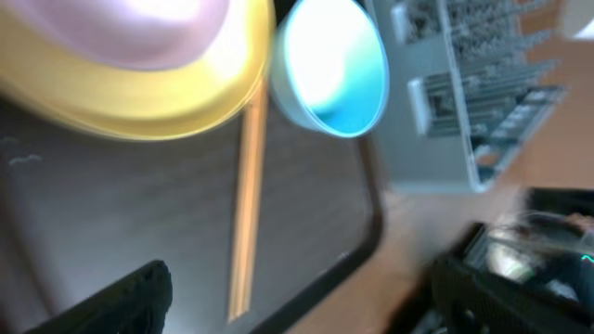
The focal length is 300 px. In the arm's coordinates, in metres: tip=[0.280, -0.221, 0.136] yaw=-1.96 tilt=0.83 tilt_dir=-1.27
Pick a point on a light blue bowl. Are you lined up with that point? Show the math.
Light blue bowl: pixel (329, 70)
Where the gripper would land, going straight down: (162, 220)
Offset right in the image ~ 0.150 m
Offset up in the image ~ 0.138 m
Image right, in the arm's axes = (cos(yaw), sin(yaw)) = (cos(-1.96), sin(-1.96)) = (-0.379, -0.925)
Image up, in the arm's axes = (-sin(yaw), cos(yaw)) = (0.925, -0.379)
Move = offset right * image right + offset up * image up = 0.150 * (-0.379, -0.925) + 0.138 * (0.925, -0.379) = (0.071, -0.191) m
New position = tip + move = (0.280, -0.221) + (0.071, -0.191) = (0.351, -0.412) m
Length of the move = sqrt(0.071**2 + (-0.191)**2) = 0.204 m
Lined up (within 0.02 m)? 0.204 >= 0.02, so no
